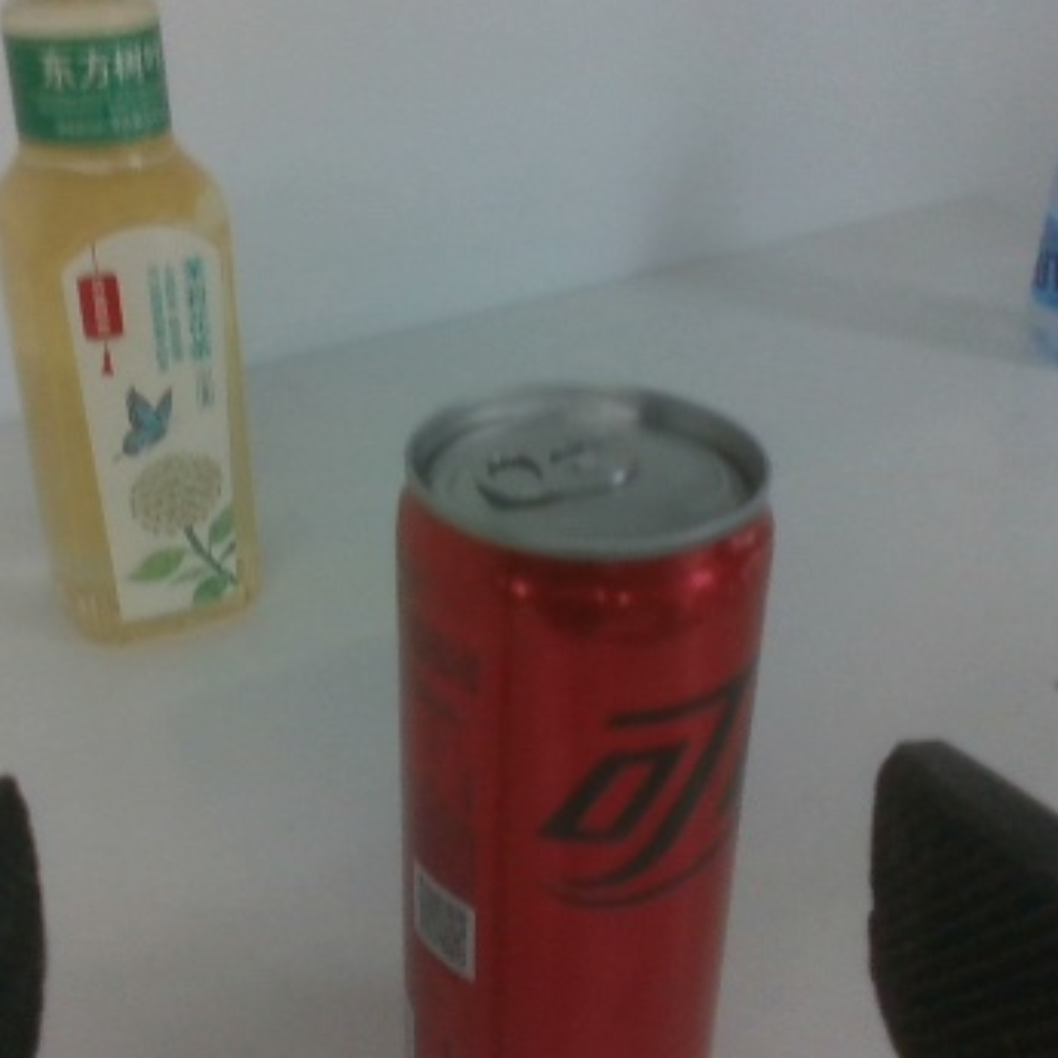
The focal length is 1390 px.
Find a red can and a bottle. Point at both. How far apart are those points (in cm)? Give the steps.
Red can: pixel (584, 516), depth ~ 19.4 cm
Bottle: pixel (115, 246), depth ~ 36.9 cm
Difference across the image ~ 12.5 cm
Depth difference = 36.9 - 19.4 = 17.5 cm
Distance = sqrt(difference across the image**2 + depth difference**2) = sqrt(12.5**2 + 17.5**2) = 21.5 cm
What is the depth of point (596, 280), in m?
0.70
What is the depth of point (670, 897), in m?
0.21
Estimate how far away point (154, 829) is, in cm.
36.2
